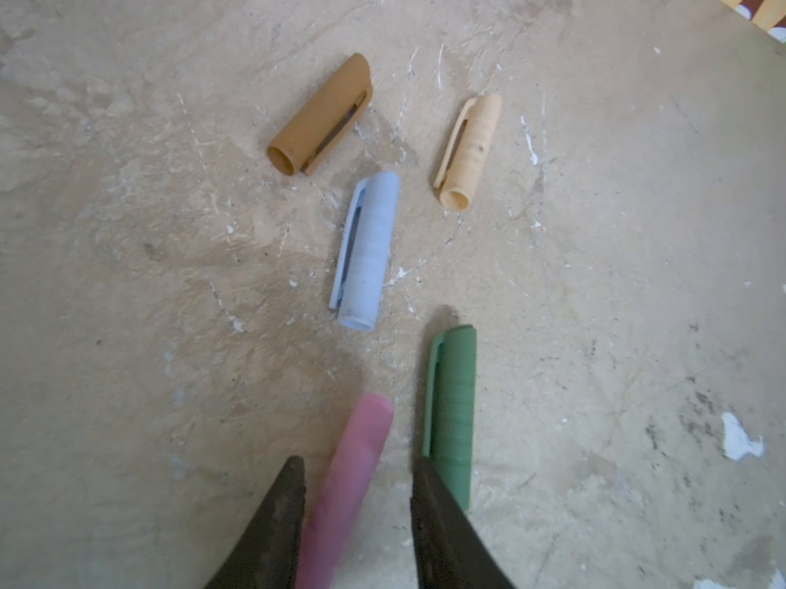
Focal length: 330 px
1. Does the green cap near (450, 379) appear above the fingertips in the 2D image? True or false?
True
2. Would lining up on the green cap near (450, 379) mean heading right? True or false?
True
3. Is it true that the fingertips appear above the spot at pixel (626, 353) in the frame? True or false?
False
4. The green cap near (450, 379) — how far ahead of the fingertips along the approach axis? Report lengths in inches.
1.2
